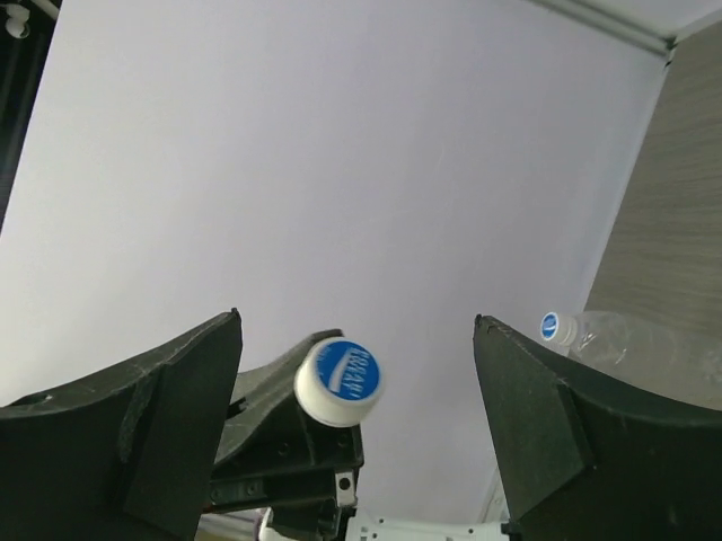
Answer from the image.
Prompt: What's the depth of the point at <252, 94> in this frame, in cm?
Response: 69.1 cm from the camera.

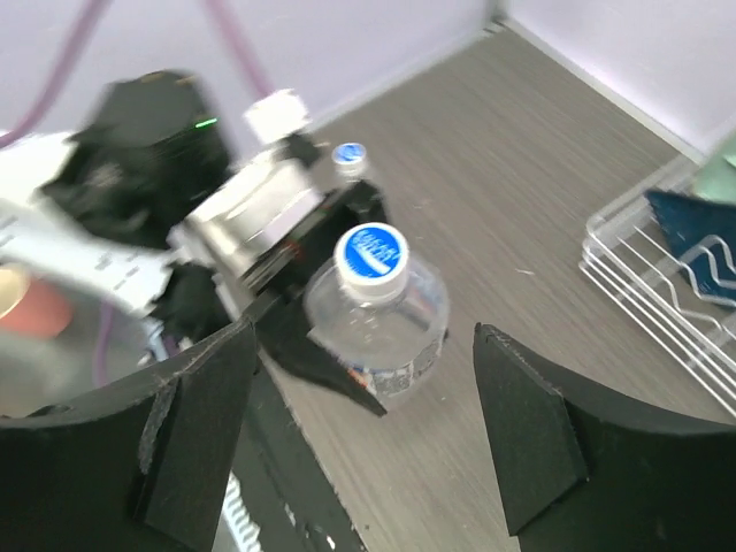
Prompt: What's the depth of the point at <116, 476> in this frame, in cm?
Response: 6.8 cm from the camera.

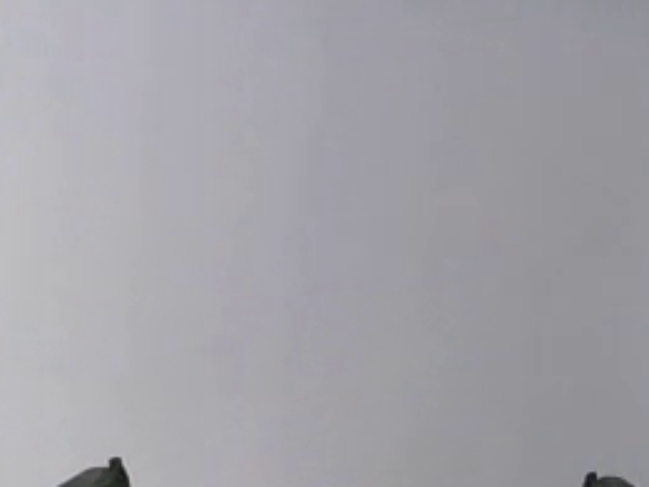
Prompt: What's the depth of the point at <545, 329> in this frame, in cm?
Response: 84.2 cm from the camera.

